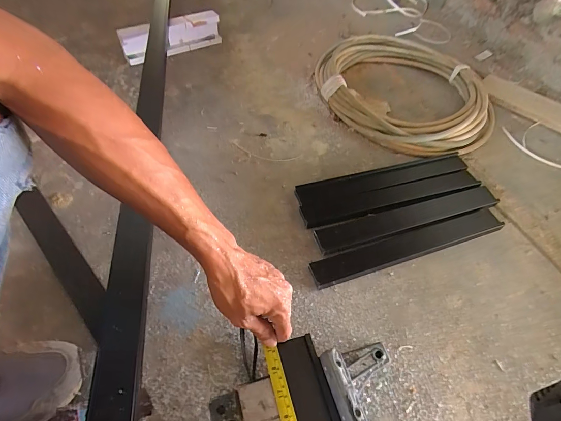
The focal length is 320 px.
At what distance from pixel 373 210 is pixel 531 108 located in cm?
56.9

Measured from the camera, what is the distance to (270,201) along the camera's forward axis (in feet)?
2.082

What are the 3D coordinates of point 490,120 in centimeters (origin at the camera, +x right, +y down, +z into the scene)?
(49.2, -21.1, 76.1)

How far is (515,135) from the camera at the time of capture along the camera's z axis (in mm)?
766

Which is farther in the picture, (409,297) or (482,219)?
(482,219)

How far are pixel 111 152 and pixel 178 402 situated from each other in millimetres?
345

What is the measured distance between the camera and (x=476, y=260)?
1.894 feet

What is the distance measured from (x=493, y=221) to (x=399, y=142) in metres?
0.243

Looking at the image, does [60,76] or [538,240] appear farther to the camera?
[538,240]

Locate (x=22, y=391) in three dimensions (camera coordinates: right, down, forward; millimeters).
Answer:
(-303, 213, 380)

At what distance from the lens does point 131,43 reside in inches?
31.58

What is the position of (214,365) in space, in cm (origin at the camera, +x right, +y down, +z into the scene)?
(-9.4, 21.9, 45.9)

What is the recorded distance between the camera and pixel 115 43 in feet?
3.023

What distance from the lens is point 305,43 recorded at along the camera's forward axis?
3.137 ft

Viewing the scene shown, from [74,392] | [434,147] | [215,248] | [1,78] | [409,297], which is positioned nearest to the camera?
[1,78]

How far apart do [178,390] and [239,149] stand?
18.13 inches

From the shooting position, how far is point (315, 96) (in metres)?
0.807

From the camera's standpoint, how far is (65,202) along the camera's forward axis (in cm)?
60.2

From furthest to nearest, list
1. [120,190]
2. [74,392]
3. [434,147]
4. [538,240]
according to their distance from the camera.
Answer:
1. [434,147]
2. [538,240]
3. [74,392]
4. [120,190]

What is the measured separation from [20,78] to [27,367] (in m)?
0.354

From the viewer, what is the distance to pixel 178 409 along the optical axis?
1.402 ft

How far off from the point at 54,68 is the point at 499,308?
0.656 meters

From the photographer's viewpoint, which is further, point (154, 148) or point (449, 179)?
point (449, 179)
